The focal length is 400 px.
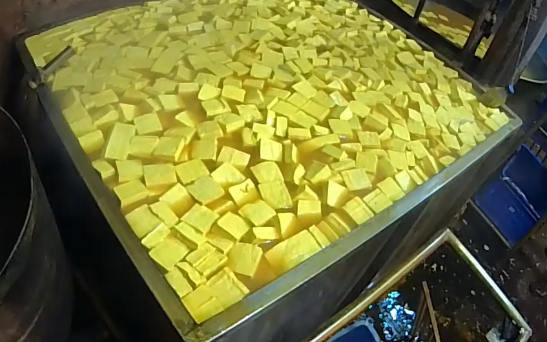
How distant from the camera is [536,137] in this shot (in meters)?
2.152

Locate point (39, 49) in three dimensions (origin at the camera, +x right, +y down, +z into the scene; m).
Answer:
(-0.648, -0.375, 0.961)

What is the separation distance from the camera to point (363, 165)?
848 mm

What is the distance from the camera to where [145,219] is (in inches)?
25.69

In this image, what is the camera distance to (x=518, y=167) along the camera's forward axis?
1912 mm

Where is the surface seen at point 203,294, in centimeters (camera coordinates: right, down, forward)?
(-10.6, 18.7, 57.9)

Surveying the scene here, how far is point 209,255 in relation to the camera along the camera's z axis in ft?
2.066

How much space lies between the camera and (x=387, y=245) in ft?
3.505

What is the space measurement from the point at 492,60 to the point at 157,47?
1131mm

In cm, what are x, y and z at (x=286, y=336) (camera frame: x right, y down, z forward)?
(3.7, 42.3, 96.4)

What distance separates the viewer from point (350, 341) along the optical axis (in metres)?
1.157

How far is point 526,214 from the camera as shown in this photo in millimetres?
1745

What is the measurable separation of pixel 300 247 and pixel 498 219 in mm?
1622

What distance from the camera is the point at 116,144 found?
760 millimetres
